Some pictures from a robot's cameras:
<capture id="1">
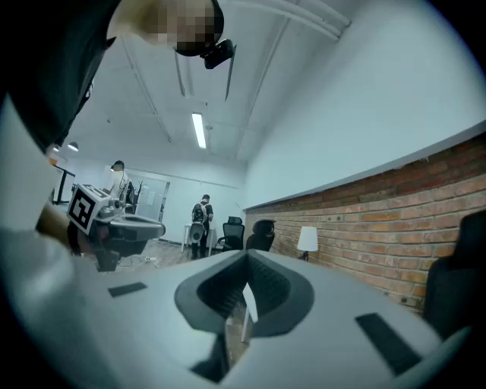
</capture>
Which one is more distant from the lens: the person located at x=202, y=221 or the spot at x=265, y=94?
the person located at x=202, y=221
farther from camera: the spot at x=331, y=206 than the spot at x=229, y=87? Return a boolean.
false
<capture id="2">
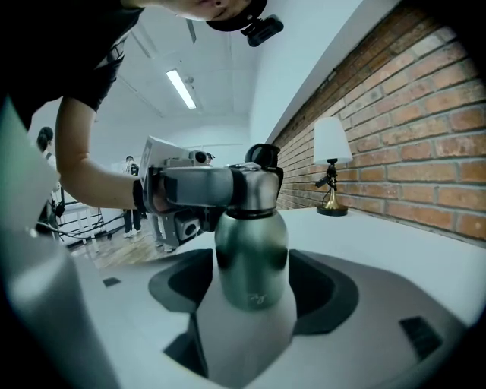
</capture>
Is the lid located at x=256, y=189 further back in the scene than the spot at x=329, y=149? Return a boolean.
false
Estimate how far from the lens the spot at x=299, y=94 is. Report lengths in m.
0.52 meters
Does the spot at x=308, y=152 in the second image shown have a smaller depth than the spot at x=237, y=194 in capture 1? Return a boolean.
true
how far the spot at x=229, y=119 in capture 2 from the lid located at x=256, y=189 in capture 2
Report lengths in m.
3.75 meters
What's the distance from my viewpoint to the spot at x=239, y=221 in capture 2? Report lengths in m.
0.07 meters
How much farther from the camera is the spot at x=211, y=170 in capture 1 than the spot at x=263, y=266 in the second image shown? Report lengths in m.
3.52 meters
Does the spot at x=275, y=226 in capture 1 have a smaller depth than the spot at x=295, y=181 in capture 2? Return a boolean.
false
